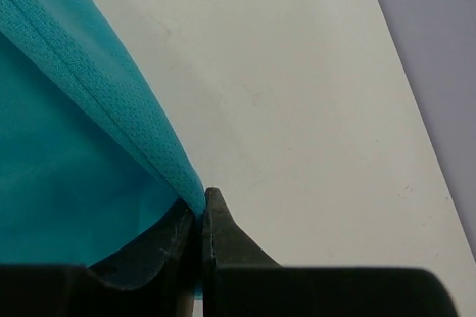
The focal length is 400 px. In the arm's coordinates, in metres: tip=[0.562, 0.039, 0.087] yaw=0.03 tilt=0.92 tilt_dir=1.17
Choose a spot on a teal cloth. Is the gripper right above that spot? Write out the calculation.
Teal cloth: at (32, 148)
Spot straight below the gripper: (160, 180)
Error right in the picture: about -0.054 m
Error up in the picture: about 0.016 m
Picture right, in the arm's axes = (cos(yaw), sin(yaw)) = (cos(0.03), sin(0.03)) = (1.000, 0.030)
Picture up, in the arm's axes = (-sin(yaw), cos(yaw)) = (-0.030, 1.000)
Move = error right * picture right + error up * picture up = -0.054 * (1.000, 0.030) + 0.016 * (-0.030, 1.000) = (-0.054, 0.014) m
New position = tip + move = (0.562, 0.039) + (-0.054, 0.014) = (0.508, 0.053) m
Distance to move = sqrt((-0.054)^2 + 0.014^2) = 0.056 m
Lined up (within 0.02 m)? 0.056 >= 0.02, so no
